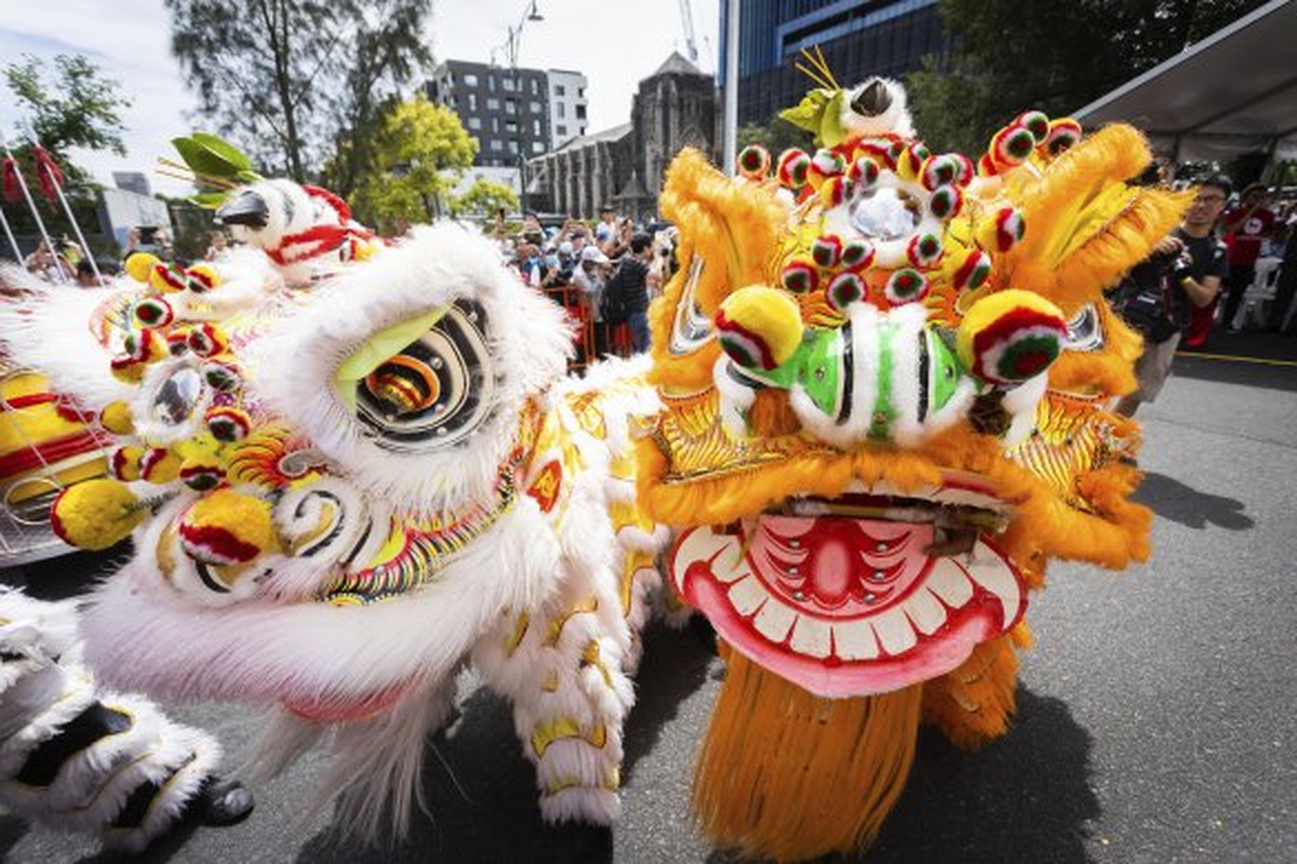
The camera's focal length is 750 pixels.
Depth of the red lion mouth at pixel (x=849, y=591) from the viewer? Don't use digits.
One hundred eighteen centimetres
Estimate the distance that separates the yellow pom-pom at pixel (x=1011, y=336) and the red lion mouth at pixel (x=849, y=591). Don't use digits.
Forty-seven centimetres
Not the pixel distance, the real one: how far is the spot at pixel (x=891, y=578) from the lion ear at pixel (x=707, y=263)? Don't use digits.
Fifty-nine centimetres
